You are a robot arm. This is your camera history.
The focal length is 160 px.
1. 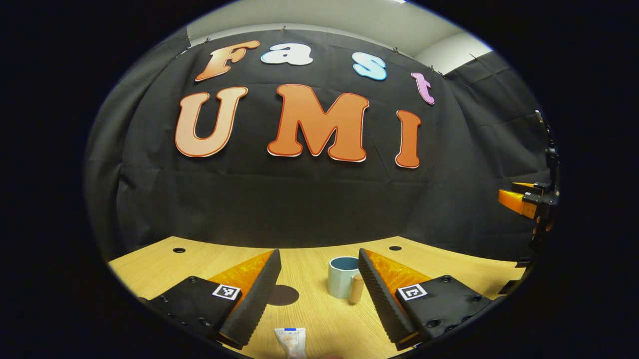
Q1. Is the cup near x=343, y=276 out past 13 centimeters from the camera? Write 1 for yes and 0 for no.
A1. 1

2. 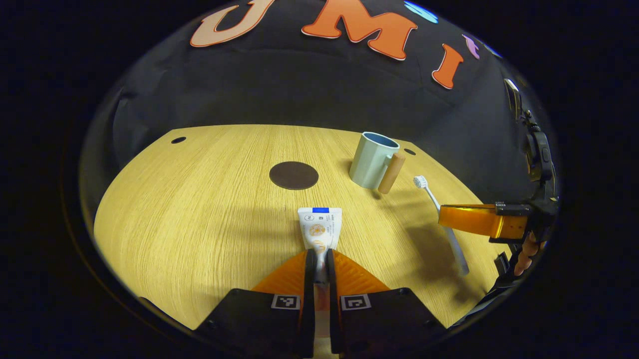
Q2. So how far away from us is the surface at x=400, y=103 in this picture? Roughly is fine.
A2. about 55 centimeters

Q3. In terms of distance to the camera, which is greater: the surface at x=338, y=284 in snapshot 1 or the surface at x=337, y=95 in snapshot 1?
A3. the surface at x=337, y=95 in snapshot 1

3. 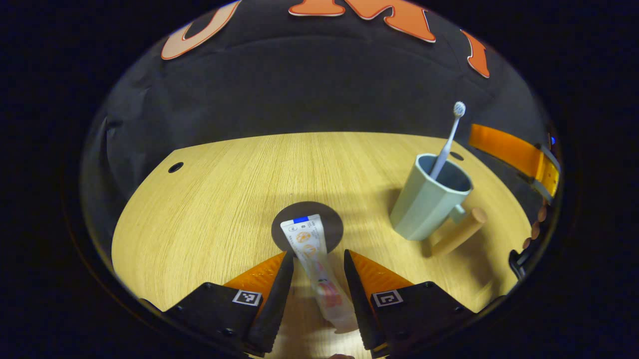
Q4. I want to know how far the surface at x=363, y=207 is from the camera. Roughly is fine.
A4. about 25 centimeters

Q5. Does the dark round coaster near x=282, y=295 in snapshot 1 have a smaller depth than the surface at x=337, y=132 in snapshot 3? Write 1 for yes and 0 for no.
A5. 1

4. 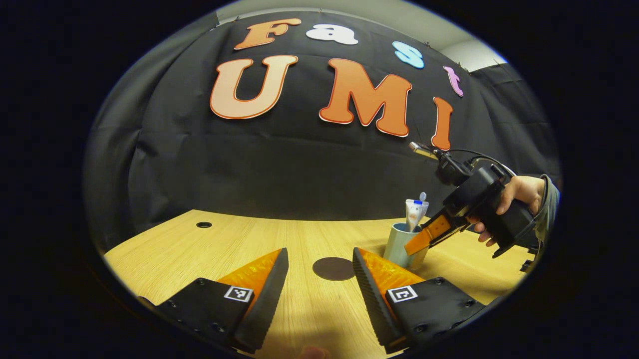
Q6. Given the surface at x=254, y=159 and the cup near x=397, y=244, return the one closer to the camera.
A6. the cup near x=397, y=244

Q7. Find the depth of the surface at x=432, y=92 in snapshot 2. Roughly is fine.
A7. about 49 centimeters

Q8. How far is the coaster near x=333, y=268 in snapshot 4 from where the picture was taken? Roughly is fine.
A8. about 31 centimeters

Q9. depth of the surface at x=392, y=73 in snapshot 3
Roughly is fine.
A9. about 27 centimeters

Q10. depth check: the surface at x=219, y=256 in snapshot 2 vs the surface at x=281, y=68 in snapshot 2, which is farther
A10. the surface at x=281, y=68 in snapshot 2

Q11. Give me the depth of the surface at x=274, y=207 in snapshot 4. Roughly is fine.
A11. about 58 centimeters

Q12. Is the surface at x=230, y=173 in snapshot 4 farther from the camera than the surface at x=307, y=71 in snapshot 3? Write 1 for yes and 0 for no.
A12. 1

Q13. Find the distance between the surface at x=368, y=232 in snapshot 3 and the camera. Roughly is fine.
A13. about 21 centimeters

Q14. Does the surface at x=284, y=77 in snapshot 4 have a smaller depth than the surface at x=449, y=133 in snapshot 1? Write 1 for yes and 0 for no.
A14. 1

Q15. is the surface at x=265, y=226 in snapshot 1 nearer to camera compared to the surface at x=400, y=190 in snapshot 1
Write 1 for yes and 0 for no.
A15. 1

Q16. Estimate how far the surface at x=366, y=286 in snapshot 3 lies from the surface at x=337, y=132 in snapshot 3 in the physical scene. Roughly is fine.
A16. about 43 centimeters

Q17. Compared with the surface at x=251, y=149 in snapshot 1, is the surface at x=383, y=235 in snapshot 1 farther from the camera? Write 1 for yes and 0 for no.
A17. 1

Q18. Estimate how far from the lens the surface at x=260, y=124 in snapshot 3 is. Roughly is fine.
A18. about 42 centimeters

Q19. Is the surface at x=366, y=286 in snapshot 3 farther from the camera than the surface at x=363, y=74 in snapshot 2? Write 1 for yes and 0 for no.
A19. 0

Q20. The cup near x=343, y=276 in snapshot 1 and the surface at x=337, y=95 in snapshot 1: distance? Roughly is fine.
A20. about 69 centimeters

